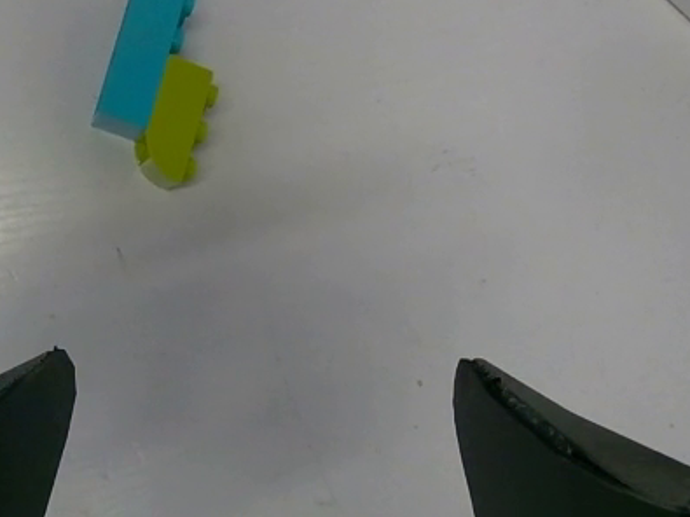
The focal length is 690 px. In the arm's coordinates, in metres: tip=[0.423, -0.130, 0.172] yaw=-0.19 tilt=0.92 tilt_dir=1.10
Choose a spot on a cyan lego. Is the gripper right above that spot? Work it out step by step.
Cyan lego: pixel (149, 34)
Going straight down, the gripper lands at: (150, 322)
Error right in the image ~ -0.008 m
Error up in the image ~ 0.114 m
Image right, in the arm's axes = (cos(yaw), sin(yaw)) = (cos(-0.19), sin(-0.19)) = (0.982, -0.189)
Image up, in the arm's axes = (-sin(yaw), cos(yaw)) = (0.189, 0.982)
Move = error right * image right + error up * image up = -0.008 * (0.982, -0.189) + 0.114 * (0.189, 0.982) = (0.014, 0.113) m
New position = tip + move = (0.423, -0.130) + (0.014, 0.113) = (0.437, -0.017) m
Length of the move = sqrt(0.014**2 + 0.113**2) = 0.114 m
Lined up (within 0.02 m)? 0.114 >= 0.02, so no
